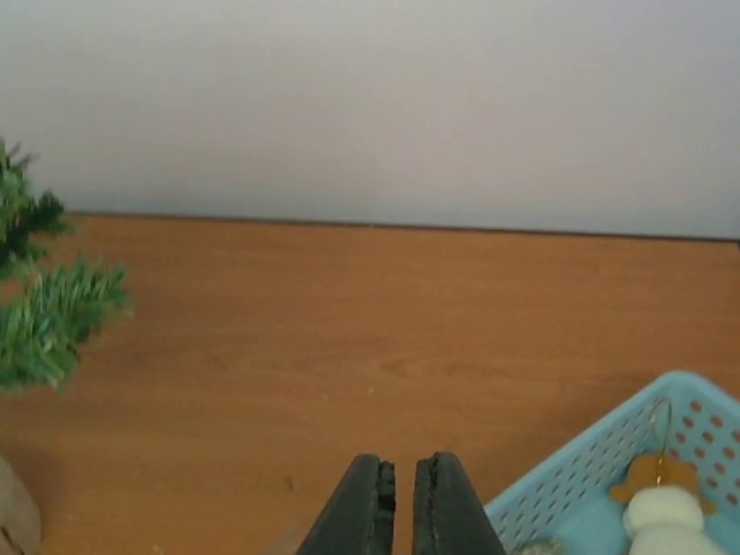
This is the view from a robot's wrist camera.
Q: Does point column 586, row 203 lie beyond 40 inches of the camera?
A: No
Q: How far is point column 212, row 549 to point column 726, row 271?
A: 20.6 inches
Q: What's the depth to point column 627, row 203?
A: 25.8 inches
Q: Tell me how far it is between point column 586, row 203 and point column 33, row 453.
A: 21.6 inches
